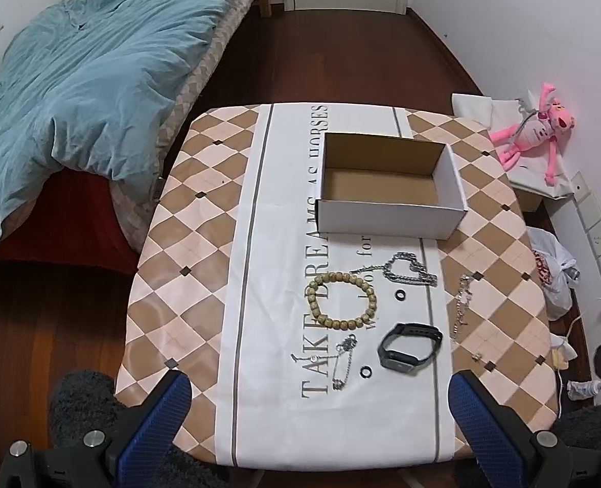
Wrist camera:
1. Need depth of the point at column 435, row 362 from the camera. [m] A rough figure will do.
0.31 meters
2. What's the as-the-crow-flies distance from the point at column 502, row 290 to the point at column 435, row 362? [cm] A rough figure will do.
14 centimeters
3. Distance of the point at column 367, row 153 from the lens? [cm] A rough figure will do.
43 centimeters
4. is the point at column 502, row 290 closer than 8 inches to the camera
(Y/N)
N
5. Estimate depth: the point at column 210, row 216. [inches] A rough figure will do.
17 inches
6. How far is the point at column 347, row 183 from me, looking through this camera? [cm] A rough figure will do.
44 centimeters
